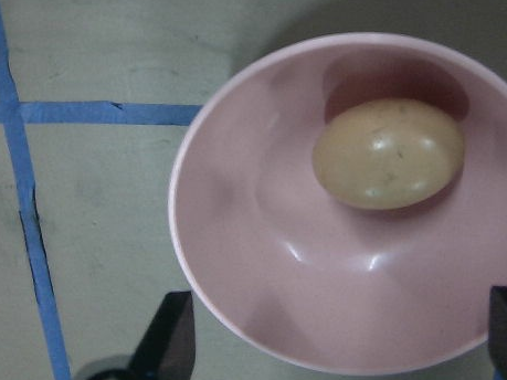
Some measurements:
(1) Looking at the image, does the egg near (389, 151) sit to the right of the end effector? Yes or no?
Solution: Yes.
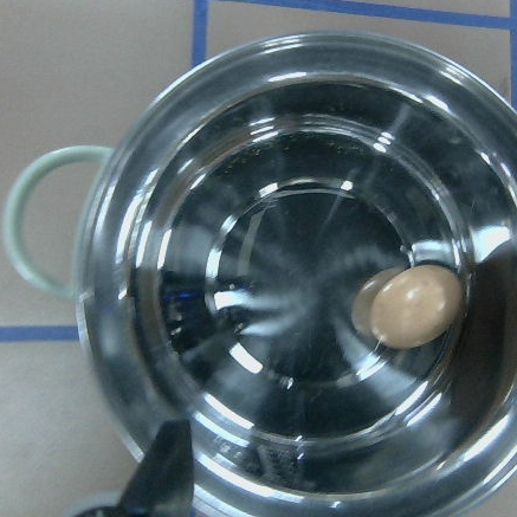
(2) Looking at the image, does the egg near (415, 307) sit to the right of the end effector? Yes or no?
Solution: Yes.
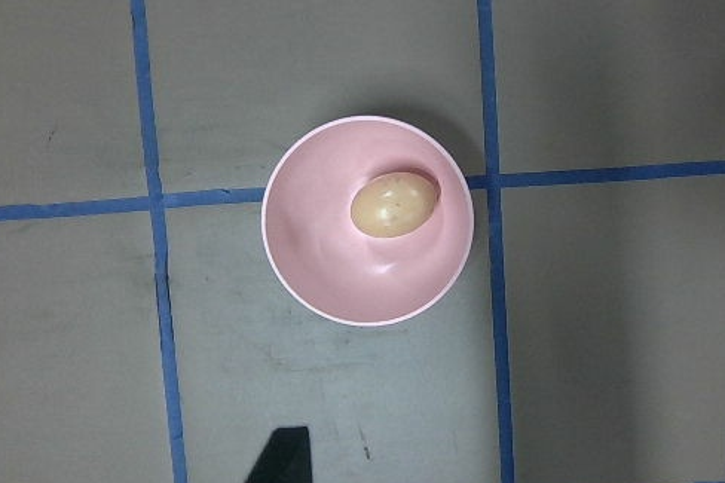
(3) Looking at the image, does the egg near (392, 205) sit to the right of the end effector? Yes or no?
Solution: No.
